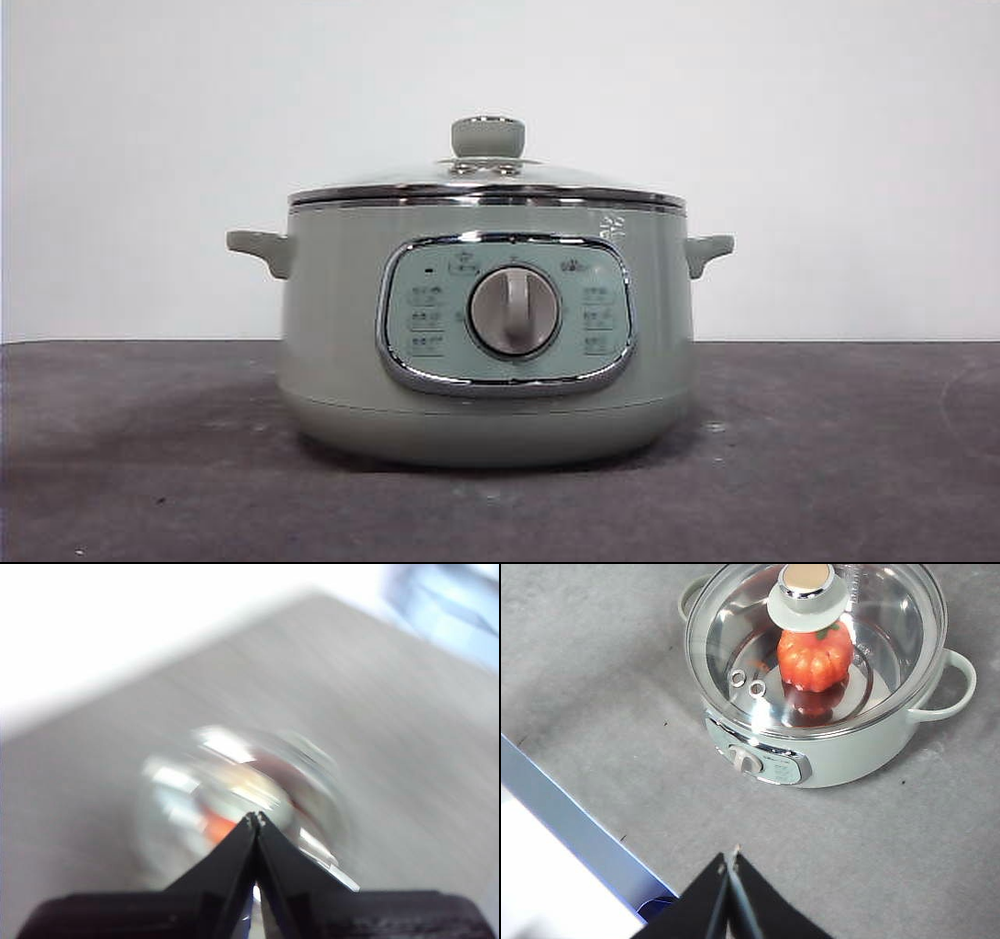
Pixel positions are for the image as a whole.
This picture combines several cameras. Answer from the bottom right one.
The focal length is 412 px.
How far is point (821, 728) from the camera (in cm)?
35.2
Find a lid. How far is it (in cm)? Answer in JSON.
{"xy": [745, 628], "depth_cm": 48.3}
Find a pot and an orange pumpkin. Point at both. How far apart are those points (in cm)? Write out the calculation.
Pot: at (833, 752), depth: about 37.1 cm
Orange pumpkin: at (815, 656), depth: about 41.5 cm
Offset across the image: about 10.0 cm
Depth offset = 41.5 - 37.1 = 4.4 cm
Distance = sqrt(offset across the image^2 + depth offset^2) = sqrt(10.0^2 + 4.4^2) = 10.9 cm
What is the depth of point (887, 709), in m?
0.345
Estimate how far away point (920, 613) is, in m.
0.389
